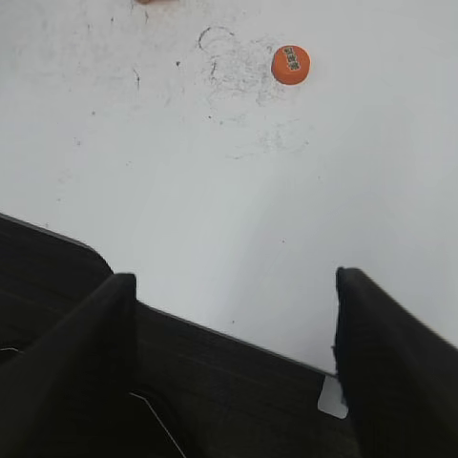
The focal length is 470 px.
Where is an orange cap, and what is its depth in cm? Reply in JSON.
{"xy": [292, 61], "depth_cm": 36.0}
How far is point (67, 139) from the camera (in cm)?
34.4
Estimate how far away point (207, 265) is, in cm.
31.3
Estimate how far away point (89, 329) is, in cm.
8.9
